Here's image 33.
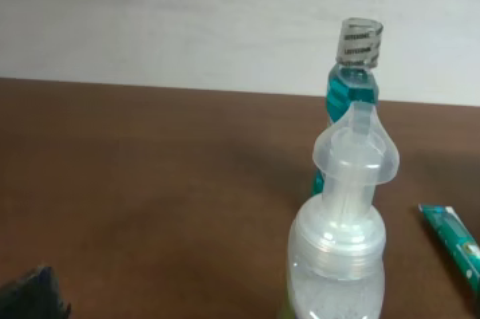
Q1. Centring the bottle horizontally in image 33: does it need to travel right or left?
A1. left

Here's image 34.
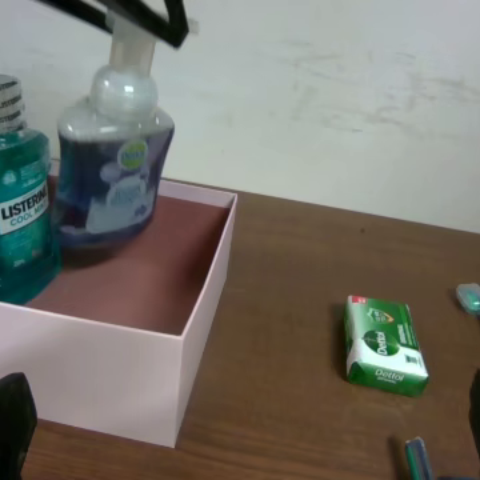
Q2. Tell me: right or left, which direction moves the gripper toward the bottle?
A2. left

